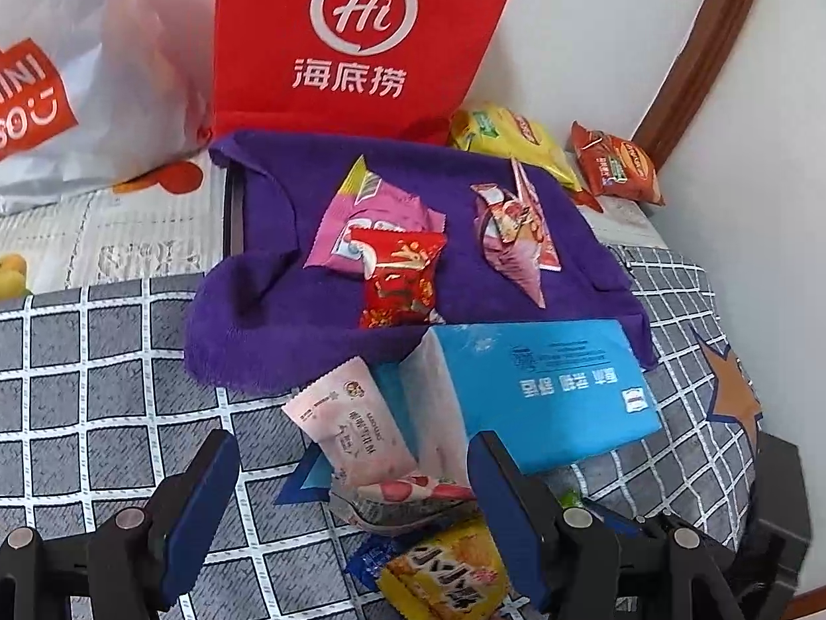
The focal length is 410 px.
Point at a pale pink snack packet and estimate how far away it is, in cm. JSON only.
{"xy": [344, 414], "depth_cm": 20.5}
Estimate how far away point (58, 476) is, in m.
0.17
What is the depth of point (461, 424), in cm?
18.0
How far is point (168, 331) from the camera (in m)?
0.23
